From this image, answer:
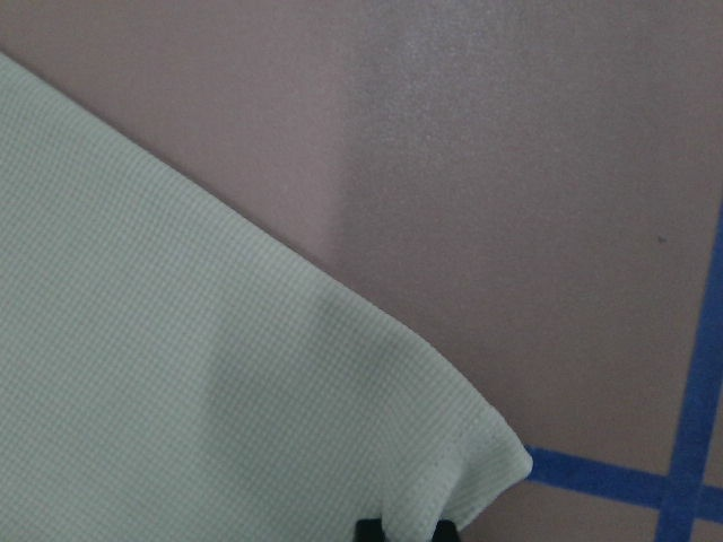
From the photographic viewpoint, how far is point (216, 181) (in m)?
0.160

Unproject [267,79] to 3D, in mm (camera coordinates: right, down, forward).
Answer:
(-29, -58, 161)

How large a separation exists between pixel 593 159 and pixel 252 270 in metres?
0.107

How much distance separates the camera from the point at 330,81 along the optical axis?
160 millimetres

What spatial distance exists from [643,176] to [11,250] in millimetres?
192

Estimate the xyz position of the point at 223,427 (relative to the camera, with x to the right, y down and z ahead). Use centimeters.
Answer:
(-4.1, 4.6, 15.3)

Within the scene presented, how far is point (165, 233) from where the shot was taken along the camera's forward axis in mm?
157

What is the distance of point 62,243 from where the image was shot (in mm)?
159

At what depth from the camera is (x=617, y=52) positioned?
6.18 inches

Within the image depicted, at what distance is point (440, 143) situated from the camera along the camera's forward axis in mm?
158

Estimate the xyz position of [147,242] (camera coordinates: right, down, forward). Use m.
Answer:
(-0.065, -0.008, 0.158)

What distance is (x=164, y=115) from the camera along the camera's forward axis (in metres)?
0.161

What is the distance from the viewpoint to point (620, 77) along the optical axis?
6.17 inches

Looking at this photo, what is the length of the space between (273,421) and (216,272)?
0.155 feet

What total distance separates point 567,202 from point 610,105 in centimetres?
3.2

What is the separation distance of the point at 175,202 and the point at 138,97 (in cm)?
3.6

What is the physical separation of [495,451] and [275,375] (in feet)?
0.214

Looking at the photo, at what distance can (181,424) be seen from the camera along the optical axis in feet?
0.503
